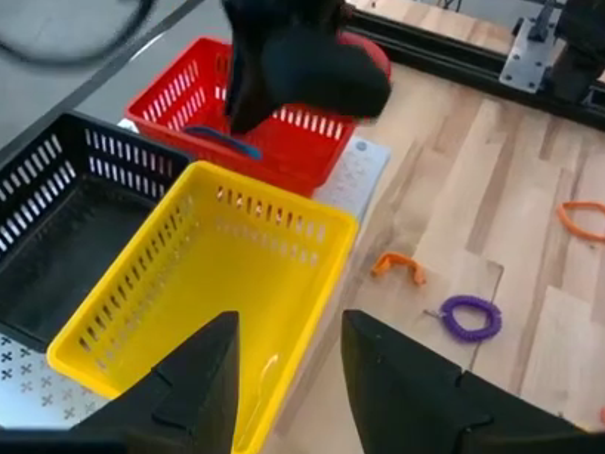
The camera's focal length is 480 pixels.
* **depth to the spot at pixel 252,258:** 32.2 centimetres
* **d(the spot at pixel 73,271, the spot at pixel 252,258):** 12.2 centimetres
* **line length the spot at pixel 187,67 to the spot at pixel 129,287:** 19.9 centimetres
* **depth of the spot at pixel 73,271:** 30.9 centimetres
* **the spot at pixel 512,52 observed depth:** 72.3 centimetres
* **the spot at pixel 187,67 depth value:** 38.1 centimetres
